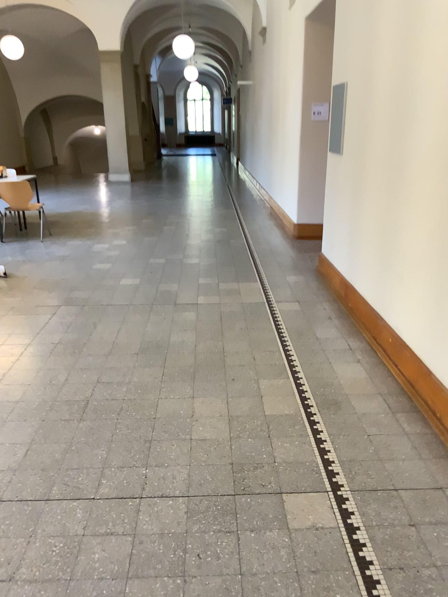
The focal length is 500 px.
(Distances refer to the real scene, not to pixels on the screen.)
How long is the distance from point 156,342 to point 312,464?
1.65 meters

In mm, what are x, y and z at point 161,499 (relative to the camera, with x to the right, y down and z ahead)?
(-265, 884, 2113)

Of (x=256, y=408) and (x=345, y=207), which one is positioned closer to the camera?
(x=256, y=408)

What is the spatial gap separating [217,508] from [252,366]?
1303 millimetres

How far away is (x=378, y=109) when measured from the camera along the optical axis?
3475 millimetres

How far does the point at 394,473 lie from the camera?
2246 mm

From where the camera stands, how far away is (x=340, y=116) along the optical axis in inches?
176

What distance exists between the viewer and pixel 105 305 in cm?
432

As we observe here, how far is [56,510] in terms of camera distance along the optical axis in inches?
80.9

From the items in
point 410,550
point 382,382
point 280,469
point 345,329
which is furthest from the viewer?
point 345,329

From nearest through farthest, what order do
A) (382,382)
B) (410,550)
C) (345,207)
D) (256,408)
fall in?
(410,550) < (256,408) < (382,382) < (345,207)

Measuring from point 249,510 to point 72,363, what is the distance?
5.68 feet

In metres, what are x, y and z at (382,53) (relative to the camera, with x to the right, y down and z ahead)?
(1.09, -1.62, 3.37)

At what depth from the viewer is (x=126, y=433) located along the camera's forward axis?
2.55 metres

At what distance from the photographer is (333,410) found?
2.75m

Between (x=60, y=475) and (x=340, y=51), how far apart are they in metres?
4.12

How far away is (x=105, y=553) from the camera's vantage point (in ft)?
6.08

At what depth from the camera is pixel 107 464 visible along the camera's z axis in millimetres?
2326

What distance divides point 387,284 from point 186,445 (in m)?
1.79

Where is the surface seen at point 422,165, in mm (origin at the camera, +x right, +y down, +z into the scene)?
(1112, -706, 2764)

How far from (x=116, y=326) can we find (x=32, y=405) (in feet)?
3.85

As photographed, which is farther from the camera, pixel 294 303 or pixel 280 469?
pixel 294 303

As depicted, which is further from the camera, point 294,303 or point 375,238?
point 294,303
